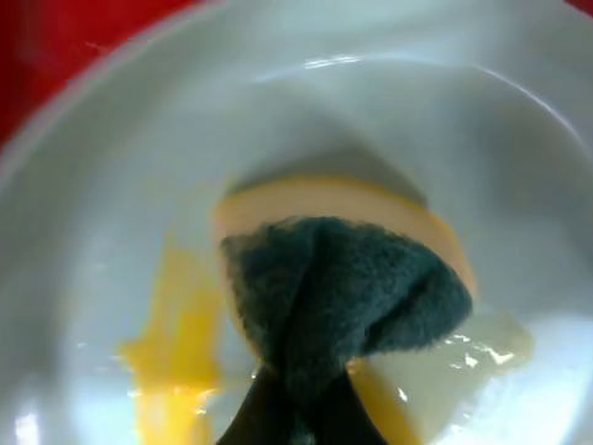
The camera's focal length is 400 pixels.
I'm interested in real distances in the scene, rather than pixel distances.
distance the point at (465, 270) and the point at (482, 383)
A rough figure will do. 3 centimetres
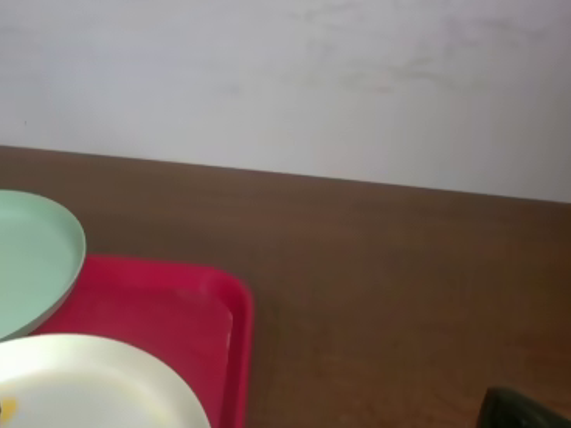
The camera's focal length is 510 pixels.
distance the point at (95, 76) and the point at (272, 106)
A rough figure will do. 22 centimetres
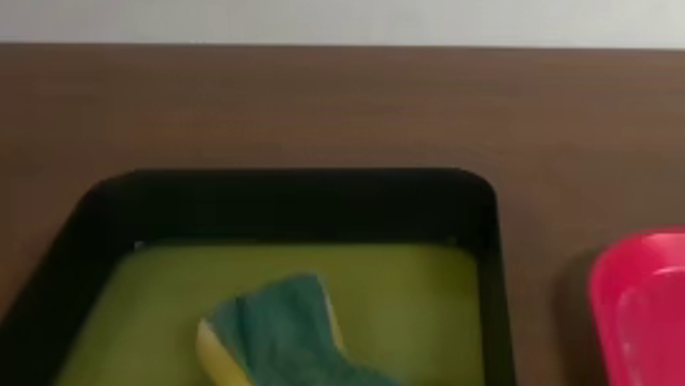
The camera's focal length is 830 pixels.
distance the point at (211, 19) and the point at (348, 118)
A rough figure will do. 17 centimetres
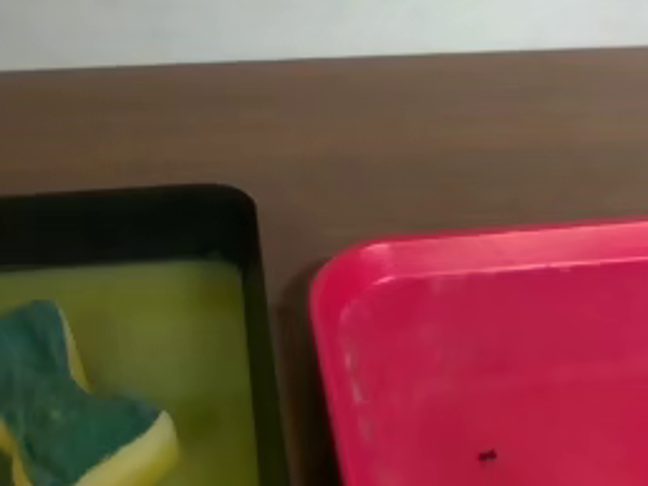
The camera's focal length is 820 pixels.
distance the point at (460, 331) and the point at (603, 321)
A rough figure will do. 6 centimetres
